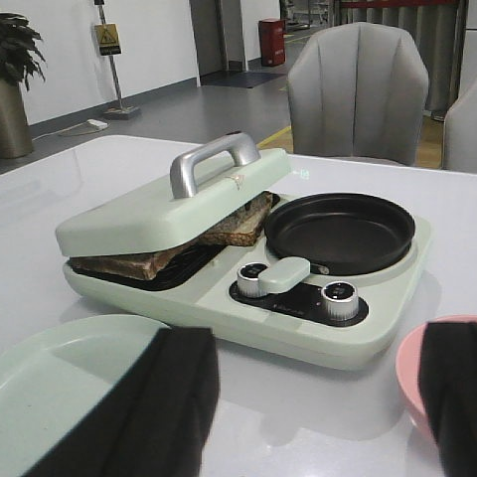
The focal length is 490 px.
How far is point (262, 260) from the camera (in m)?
0.507
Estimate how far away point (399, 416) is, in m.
0.399
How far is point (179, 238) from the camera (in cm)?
43.7
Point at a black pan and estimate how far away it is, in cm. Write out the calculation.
Position in the image: (348, 234)
Edge pixels: (265, 234), (413, 234)
Apparent span = 413 - 265 = 148 px
True span ≈ 15.6 cm
Depth = focal length * true span / apparent span = 490 * 15.6 / 148 = 51.6 cm
